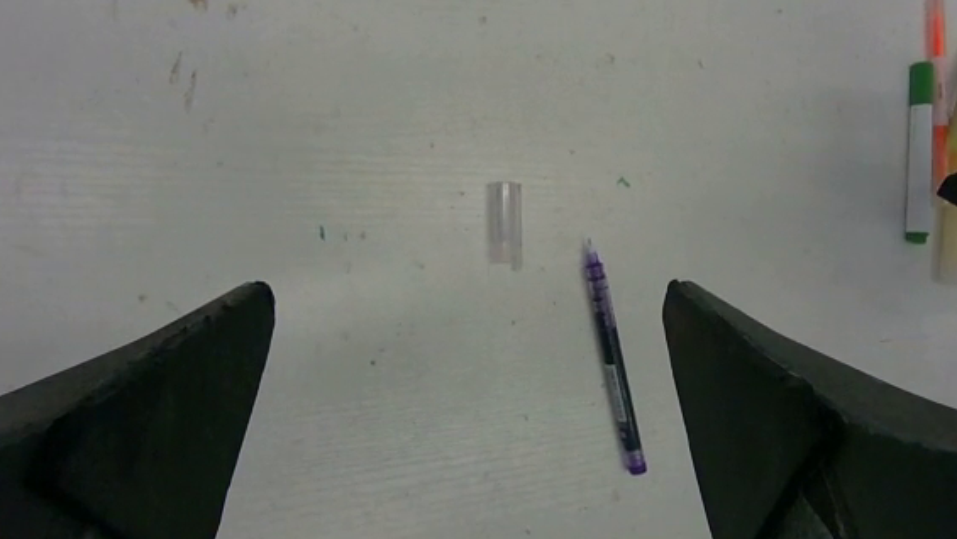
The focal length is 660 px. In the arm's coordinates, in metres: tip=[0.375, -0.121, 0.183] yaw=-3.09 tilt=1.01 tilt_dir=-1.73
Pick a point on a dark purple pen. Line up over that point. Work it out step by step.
Dark purple pen: pixel (617, 387)
Going straight down, the gripper lands at: (376, 283)
Error right in the picture ≈ 0.123 m
Error up in the picture ≈ -0.053 m
Picture right, in the arm's axes = (cos(yaw), sin(yaw)) = (cos(-3.09), sin(-3.09)) = (-0.999, -0.052)
Picture up, in the arm's axes = (-sin(yaw), cos(yaw)) = (0.052, -0.999)
Move = error right × picture right + error up × picture up = 0.123 × (-0.999, -0.052) + (-0.053) × (0.052, -0.999) = (-0.126, 0.047) m
New position = tip + move = (0.375, -0.121) + (-0.126, 0.047) = (0.249, -0.074) m
Distance to move = √((-0.126)² + 0.047²) = 0.134 m
Lined up already (within 0.02 m)? 0.134 ≥ 0.02, so no
